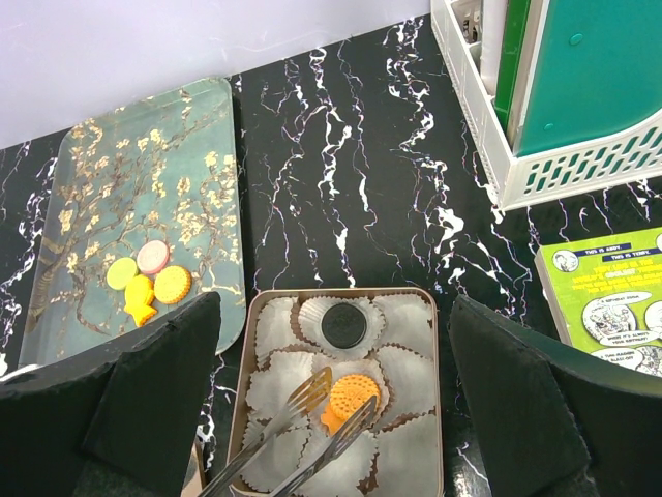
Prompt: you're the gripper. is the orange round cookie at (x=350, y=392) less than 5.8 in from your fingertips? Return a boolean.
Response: false

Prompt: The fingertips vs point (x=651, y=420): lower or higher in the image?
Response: higher

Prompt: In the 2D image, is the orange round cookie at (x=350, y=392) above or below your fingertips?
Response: below

